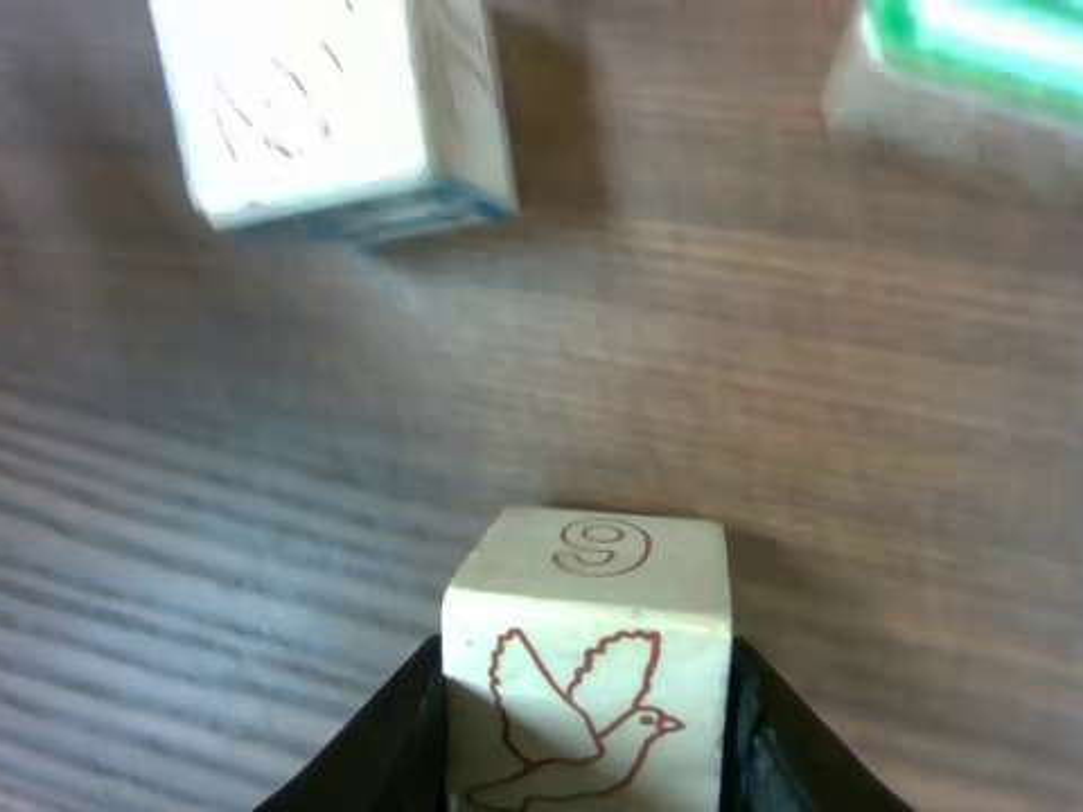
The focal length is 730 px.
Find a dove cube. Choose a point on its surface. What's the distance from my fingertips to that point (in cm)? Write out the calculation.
Where the fingertips would meet: pixel (587, 673), depth ≈ 9.5 cm
Dove cube: pixel (587, 596), depth ≈ 7.8 cm
Forward = object depth - fingertip depth = 7.8 - 9.5 = -1.7 cm
Right of the fingertips ≈ 0.0 cm
Down from the fingertips ≈ -1.4 cm
Straight-line distance = √(forward² + right² + down²) = √((-1.7)² + 0.0² + (-1.4)²) = 2.2 cm
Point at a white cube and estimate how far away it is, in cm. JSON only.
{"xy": [332, 91], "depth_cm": 7.7}
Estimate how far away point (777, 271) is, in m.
0.098
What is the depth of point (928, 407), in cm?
9.7
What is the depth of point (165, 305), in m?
0.119
